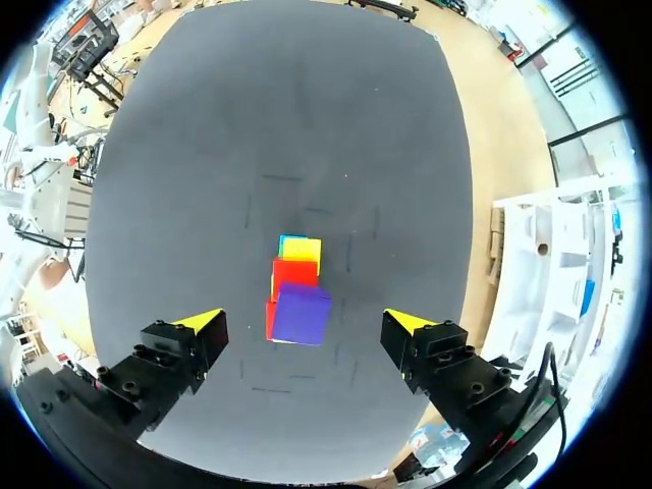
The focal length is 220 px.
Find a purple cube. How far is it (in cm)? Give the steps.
Pixel: (302, 306)
Edges: (276, 310), (327, 318)
Size in pixels = sqrt((327 - 276)**2 + (318 - 310)**2) = 52 px
Real size ~ 3.1 cm
Depth = focal length * real size / size in pixels = 220 * 3.1 / 52 = 13.1 cm
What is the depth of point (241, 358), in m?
0.249
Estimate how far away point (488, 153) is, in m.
1.056
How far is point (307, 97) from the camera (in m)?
0.265
